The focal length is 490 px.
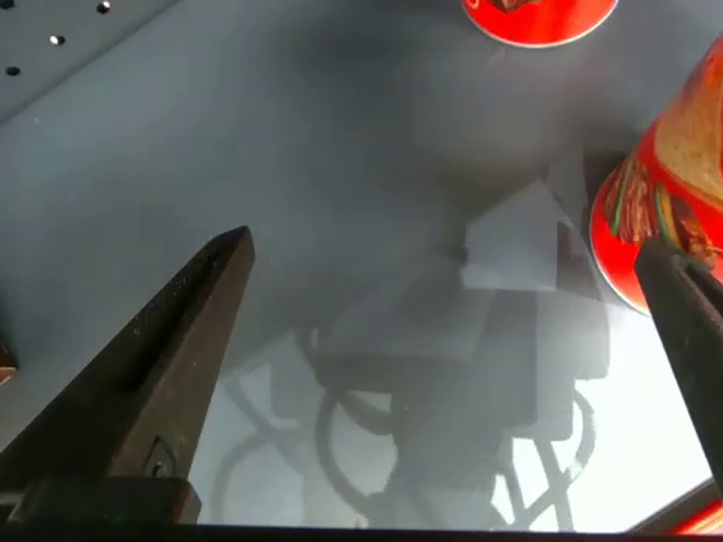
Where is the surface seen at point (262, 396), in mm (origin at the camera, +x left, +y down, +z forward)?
(38, 50, 199)

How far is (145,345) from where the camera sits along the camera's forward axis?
9.1cm

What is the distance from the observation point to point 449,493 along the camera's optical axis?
17.6 cm

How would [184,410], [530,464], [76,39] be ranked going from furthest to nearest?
[76,39] > [530,464] > [184,410]

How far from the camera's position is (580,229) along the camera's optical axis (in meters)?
0.182

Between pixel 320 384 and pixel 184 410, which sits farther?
pixel 320 384

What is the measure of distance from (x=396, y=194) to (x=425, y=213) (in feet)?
0.046

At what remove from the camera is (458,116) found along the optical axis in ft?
0.659

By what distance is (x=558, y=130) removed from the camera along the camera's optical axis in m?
0.191

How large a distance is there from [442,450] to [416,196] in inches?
3.88

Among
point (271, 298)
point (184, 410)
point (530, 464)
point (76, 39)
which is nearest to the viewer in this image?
point (184, 410)

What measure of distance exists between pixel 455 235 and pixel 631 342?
0.076 meters

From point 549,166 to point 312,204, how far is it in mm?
97

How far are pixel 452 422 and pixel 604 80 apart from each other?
0.147 meters

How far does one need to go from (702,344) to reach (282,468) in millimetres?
152

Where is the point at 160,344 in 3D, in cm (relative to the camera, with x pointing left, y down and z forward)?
(3.6, 1.3, 9.4)

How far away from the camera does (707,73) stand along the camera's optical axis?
93 millimetres

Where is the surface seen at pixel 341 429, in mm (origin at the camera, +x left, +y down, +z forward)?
(7, 61, 189)

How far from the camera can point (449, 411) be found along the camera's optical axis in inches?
7.12

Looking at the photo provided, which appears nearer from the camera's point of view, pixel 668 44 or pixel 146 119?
pixel 668 44

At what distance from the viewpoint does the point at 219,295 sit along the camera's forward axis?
0.109 metres

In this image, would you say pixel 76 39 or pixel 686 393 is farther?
pixel 76 39

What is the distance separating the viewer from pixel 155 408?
0.082 m
